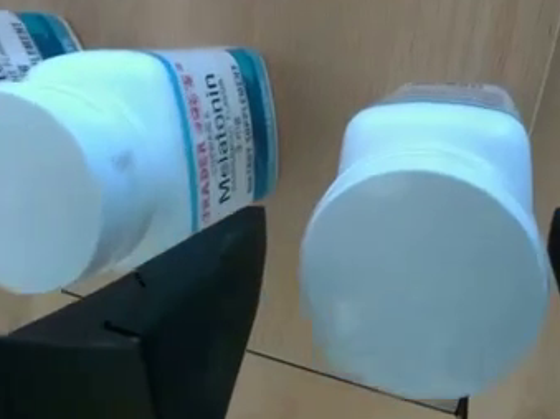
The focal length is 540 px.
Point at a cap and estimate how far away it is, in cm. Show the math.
Position in the image: (30, 169)
Opposite edges: (4, 84), (71, 283)
Apparent size = √((71 - 4)² + (283 - 84)²) = 210 px
Physical size ≈ 3.8 cm
Depth = focal length × physical size / apparent size = 540 × 3.8 / 210 = 9.8 cm
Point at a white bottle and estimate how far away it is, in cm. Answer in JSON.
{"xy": [93, 159], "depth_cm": 9.9}
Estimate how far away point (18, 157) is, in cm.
9.8
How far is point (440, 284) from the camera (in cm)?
8.8
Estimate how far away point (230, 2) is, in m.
0.167
